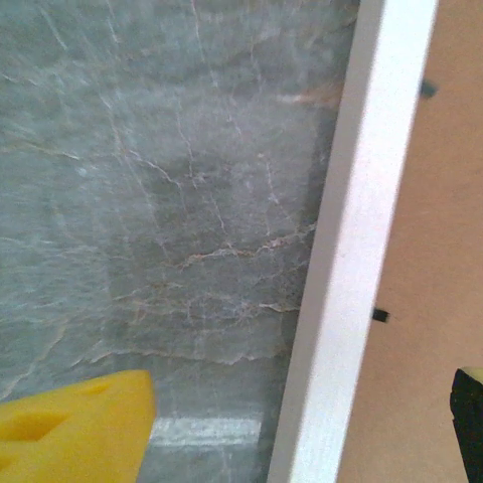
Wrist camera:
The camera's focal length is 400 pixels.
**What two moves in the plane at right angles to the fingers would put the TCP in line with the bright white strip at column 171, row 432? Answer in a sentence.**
Aiming the tool tip at the bright white strip at column 171, row 432 without moving forward requires 5.0 centimeters left and 6.1 centimeters down.

